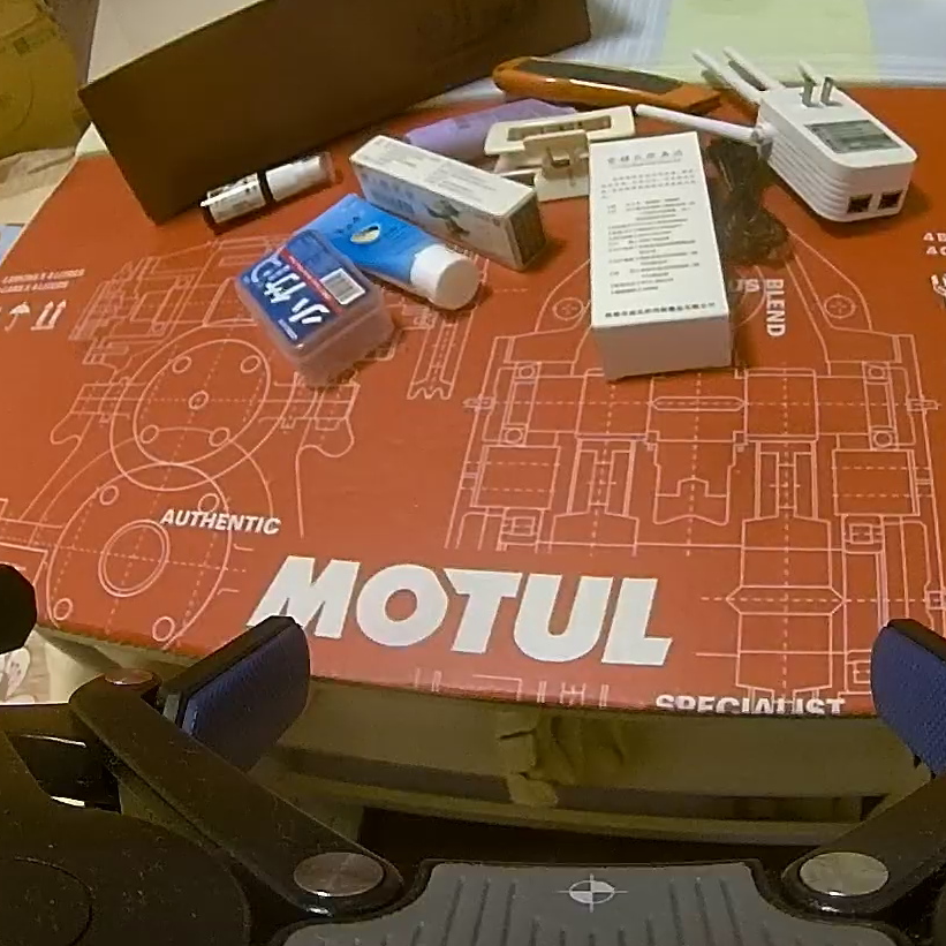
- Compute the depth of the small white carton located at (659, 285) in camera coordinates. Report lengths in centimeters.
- 37.5 cm.
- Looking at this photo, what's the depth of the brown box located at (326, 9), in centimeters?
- 47.8 cm.
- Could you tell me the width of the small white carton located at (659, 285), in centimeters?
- 5.8 cm.
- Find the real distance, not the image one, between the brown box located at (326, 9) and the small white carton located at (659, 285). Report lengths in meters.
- 0.296 m.
